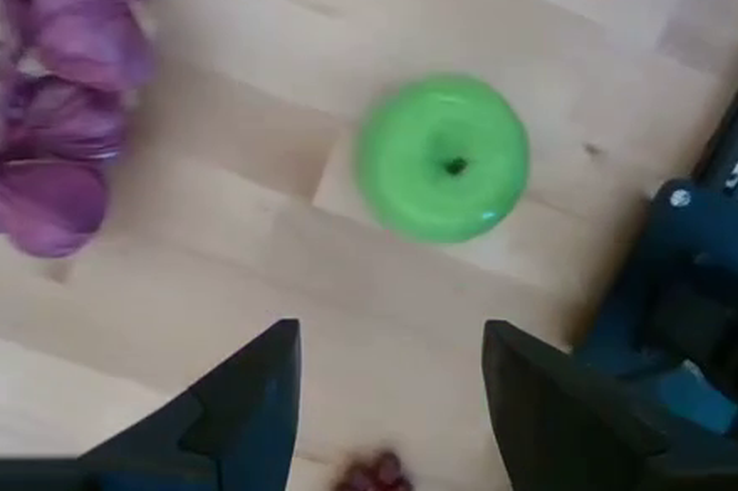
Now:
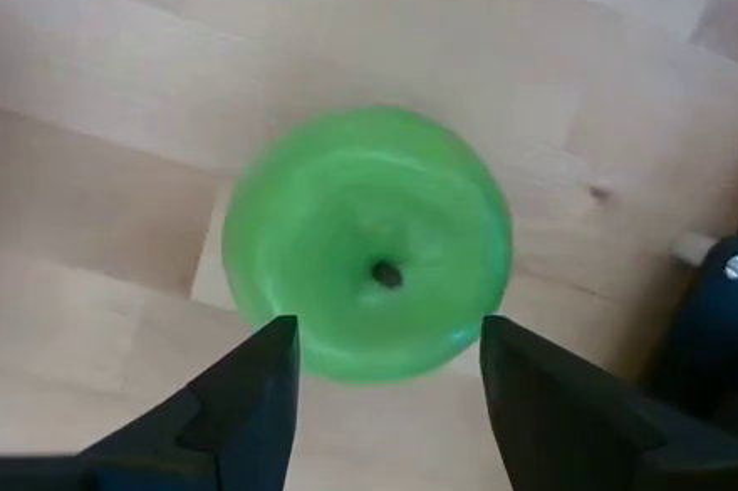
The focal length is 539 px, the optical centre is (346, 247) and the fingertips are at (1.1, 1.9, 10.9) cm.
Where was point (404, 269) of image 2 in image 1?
[465, 166]
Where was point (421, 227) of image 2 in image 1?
[477, 143]
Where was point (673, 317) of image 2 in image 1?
[636, 233]
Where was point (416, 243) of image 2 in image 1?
[473, 152]
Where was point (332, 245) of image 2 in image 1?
[423, 150]
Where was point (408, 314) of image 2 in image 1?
[468, 193]
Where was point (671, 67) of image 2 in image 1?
[640, 68]
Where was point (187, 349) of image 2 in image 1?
[306, 239]
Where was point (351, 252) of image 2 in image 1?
[434, 154]
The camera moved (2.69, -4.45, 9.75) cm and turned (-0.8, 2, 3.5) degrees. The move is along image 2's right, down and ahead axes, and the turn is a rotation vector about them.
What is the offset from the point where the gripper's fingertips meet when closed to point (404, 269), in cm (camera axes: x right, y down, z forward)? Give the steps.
In image 1: (465, 166)
Lens distortion: small
Without the rotation = (465, 166) rotated by (0.8, -2, -3.5) degrees = (440, 152)
Shift in y = 152 - 269 = -117 px
Pixels from centre = 152 - 247 = -95 px
Depth = (focal length × move down - pixels from centre × move ahead) / shift = (539 × (-4.45) - (-95) × 9.75) / (-117) = (-2398.55 - (-926.25)) / (-117) = -1472.3 / (-117) = 12.6 cm
Right of the camera = (x - centre x) × depth / focal length = (404 - 346) × 12.6 / 539 = 1.4 cm
Down from the camera = (y - centre y) × depth / focal length = (269 - 247) × 12.6 / 539 = 0.5 cm
From the fingertips = (right, down, depth) - fingertips = (1.4, 0.5, 12.6) - (1.1, 1.9, 10.9) = (0.3, -1.4, 1.7) cm
Between the fingers? no
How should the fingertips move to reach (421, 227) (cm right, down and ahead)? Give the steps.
In image 1: (477, 143)
Lens distortion: small
Without the rotation = (477, 143) rotated by (0.8, -2, -3.5) degrees = (451, 129)
Shift in y = 129 - 227 = -98 px
Pixels from centre = 129 - 247 = -118 px
Depth = (focal length × move down - pixels from centre × move ahead) / shift = (539 × (-4.45) - (-118) × 9.75) / (-98) = (-2398.55 - (-1150.5)) / (-98) = -1248.05 / (-98) = 12.7 cm
Right of the camera = (x - centre x) × depth / focal length = (421 - 346) × 12.7 / 539 = 1.8 cm
Down from the camera = (y - centre y) × depth / focal length = (227 - 247) × 12.7 / 539 = -0.5 cm
From the fingertips = (right, down, depth) - fingertips = (1.8, -0.5, 12.7) - (1.1, 1.9, 10.9) = (0.7, -2.4, 1.8) cm
Between the fingers? no
